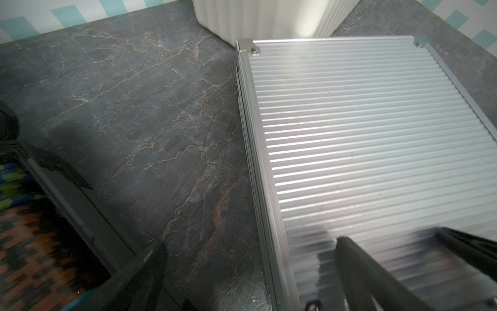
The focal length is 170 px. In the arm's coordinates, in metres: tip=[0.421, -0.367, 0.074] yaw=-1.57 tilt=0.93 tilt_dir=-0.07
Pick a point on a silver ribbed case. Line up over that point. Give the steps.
Silver ribbed case: at (363, 135)
Where the gripper would land: (244, 246)
Offset right in the picture ≈ 0.085 m
Offset up in the picture ≈ 0.071 m
Picture right, in the arm's axes = (cos(yaw), sin(yaw)) = (cos(-1.57), sin(-1.57)) = (0.001, -1.000)
Picture up, in the arm's axes = (-sin(yaw), cos(yaw)) = (1.000, 0.001)
Move = offset right × picture right + offset up × picture up = 0.085 × (0.001, -1.000) + 0.071 × (1.000, 0.001) = (0.071, -0.085) m
New position = tip + move = (0.421, -0.367) + (0.071, -0.085) = (0.492, -0.452) m
Length of the move = √(0.071² + (-0.085)²) = 0.111 m
Lined up already (within 0.02 m)? 0.111 ≥ 0.02, so no
